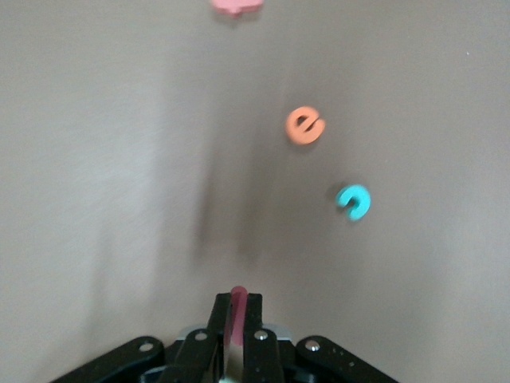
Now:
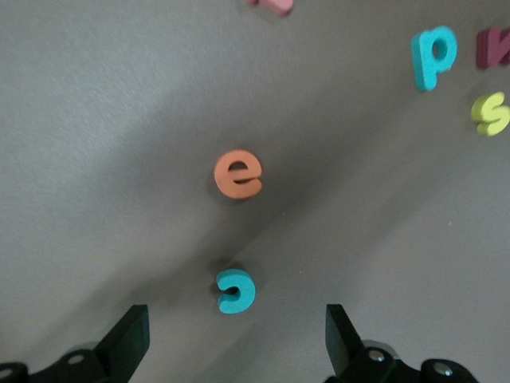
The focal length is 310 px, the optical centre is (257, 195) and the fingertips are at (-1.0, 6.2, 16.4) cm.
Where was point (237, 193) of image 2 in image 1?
[312, 137]
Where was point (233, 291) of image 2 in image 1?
[353, 201]
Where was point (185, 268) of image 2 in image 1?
[313, 208]
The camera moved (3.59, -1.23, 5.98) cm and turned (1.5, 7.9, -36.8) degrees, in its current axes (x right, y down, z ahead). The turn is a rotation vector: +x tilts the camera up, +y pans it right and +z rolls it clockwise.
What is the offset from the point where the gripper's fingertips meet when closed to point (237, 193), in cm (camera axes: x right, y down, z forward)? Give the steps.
In image 1: (312, 137)
Lens distortion: small
Corrected for the turn = (312, 137) rotated by (-1.5, -7.9, 36.8) degrees = (292, 176)
Parallax in x = 292 - 237 = 55 px
Pixels from centre = 292 - 257 = 35 px
Depth = (focal length · move right - pixels from centre · move ahead) / parallax = (310 · 3.59 - 35 · 5.98) / 55 = (1112.9 - 209.3) / 55 = 903.6 / 55 = 16.4 cm
Right of the camera = (x - centre x) · depth / focal length = (237 - 257) · 16.4 / 310 = -1.1 cm
Down from the camera = (y - centre y) · depth / focal length = (193 - 195) · 16.4 / 310 = -0.1 cm
From the fingertips = (right, down, depth) - fingertips = (-1.1, -0.1, 16.4) - (-1.0, 6.2, 16.4) = (-0.1, -6.3, 0.0) cm
Between the fingers? no
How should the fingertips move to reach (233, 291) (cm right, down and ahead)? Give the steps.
In image 1: (353, 201)
Lens distortion: small
Corrected for the turn = (353, 201) rotated by (-1.5, -7.9, 36.8) degrees = (286, 250)
Parallax in x = 286 - 233 = 53 px
Pixels from centre = 286 - 257 = 29 px
Depth = (focal length · move right - pixels from centre · move ahead) / parallax = (310 · 3.59 - 29 · 5.98) / 53 = (1112.9 - 173.42) / 53 = 939.48 / 53 = 17.7 cm
Right of the camera = (x - centre x) · depth / focal length = (233 - 257) · 17.7 / 310 = -1.4 cm
Down from the camera = (y - centre y) · depth / focal length = (291 - 195) · 17.7 / 310 = 5.5 cm
From the fingertips = (right, down, depth) - fingertips = (-1.4, 5.5, 17.7) - (-1.0, 6.2, 16.4) = (-0.4, -0.7, 1.3) cm
Between the fingers? maybe
